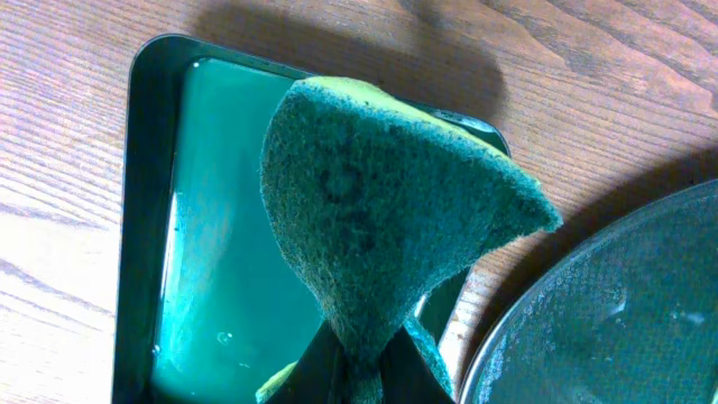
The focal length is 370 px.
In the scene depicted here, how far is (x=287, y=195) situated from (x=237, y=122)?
150mm

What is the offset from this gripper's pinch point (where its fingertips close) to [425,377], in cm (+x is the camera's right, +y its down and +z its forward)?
(1.2, -0.4, -3.4)

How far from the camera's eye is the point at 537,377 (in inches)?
9.78

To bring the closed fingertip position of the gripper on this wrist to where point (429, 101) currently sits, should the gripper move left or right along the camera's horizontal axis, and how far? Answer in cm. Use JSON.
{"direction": "right", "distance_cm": 3.9}

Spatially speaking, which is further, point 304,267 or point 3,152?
point 3,152

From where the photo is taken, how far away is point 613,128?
0.662ft

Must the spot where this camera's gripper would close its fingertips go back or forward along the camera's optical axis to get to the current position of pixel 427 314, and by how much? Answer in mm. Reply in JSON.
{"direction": "forward", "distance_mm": 131}

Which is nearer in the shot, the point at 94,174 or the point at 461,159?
the point at 461,159

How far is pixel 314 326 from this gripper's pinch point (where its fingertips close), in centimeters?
16.7

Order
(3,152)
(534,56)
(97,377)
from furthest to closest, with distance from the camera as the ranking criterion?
(97,377), (3,152), (534,56)

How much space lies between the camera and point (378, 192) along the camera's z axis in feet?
0.241

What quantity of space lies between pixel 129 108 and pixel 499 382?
28.0cm

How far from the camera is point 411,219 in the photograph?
74 millimetres

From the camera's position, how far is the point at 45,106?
224 mm

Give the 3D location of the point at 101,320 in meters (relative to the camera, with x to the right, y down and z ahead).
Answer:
(-0.196, 0.089, 0.271)

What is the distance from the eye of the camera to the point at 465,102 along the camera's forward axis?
0.670 feet

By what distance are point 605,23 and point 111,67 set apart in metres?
0.277

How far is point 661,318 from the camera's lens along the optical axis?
0.225m

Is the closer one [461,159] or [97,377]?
[461,159]

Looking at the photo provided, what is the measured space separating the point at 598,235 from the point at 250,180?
206 millimetres

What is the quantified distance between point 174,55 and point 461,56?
150 mm

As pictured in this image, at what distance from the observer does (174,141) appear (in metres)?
0.214

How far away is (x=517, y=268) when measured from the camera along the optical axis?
0.760 ft

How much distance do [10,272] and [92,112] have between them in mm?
145

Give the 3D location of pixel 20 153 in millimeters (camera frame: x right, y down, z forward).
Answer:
(-222, -32, 235)

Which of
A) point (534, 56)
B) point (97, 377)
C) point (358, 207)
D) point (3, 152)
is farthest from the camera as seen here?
point (97, 377)

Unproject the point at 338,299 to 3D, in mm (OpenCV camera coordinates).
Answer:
(-5, 20, 77)
